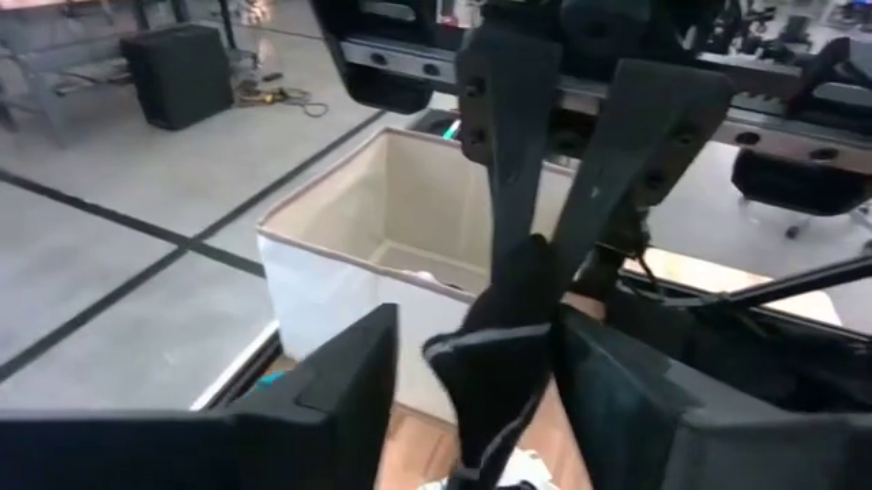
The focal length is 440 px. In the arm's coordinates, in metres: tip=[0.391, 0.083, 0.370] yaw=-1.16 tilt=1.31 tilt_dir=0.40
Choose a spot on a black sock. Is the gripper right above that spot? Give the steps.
Black sock: at (511, 339)
Where the gripper would land: (479, 325)
Offset right in the image: about 0.007 m
Offset up in the image: about -0.006 m
Image right, in the arm's axes = (cos(yaw), sin(yaw)) = (cos(-1.16), sin(-1.16)) = (0.399, -0.917)
Image up, in the arm's axes = (-sin(yaw), cos(yaw)) = (0.917, 0.399)
Move = offset right * image right + offset up * image up = 0.007 * (0.399, -0.917) + (-0.006) * (0.917, 0.399) = (-0.003, -0.009) m
Goal = tip + move = (0.391, 0.083) + (-0.003, -0.009) = (0.388, 0.074) m
Length of the move = sqrt((-0.003)^2 + (-0.009)^2) = 0.009 m
Lined up (within 0.02 m)? 0.009 < 0.02, so yes
